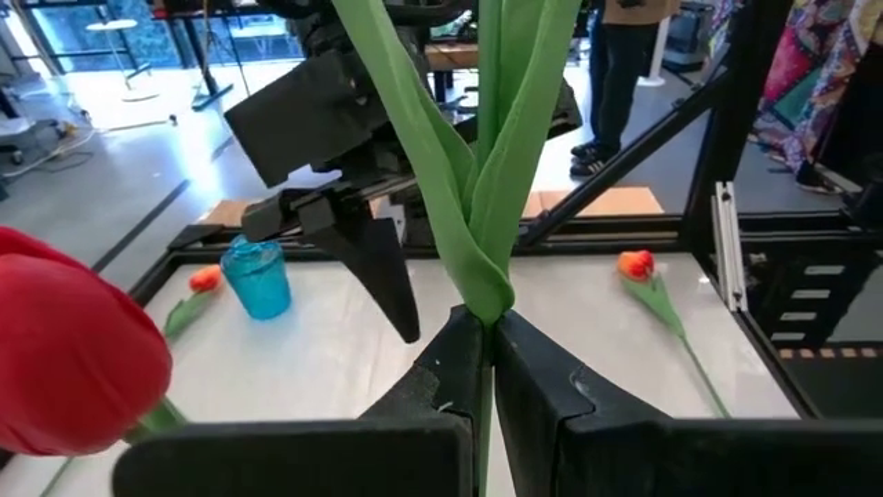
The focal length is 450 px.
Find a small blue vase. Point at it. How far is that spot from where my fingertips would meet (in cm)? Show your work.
Where the fingertips would meet: pixel (487, 331), depth ~ 11.0 cm
Small blue vase: pixel (257, 276), depth ~ 50.8 cm
Ahead = object depth - fingertip depth = 50.8 - 11.0 = 39.8 cm
Right of the fingertips ~ -22.6 cm
Down from the fingertips ~ 0.8 cm
Straight-line distance = sqrt(ahead**2 + right**2 + down**2) = sqrt(39.8**2 + (-22.6)**2 + 0.8**2) = 45.8 cm
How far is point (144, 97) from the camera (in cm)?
431.0
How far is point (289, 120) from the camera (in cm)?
15.5
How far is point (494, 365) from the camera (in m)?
0.093
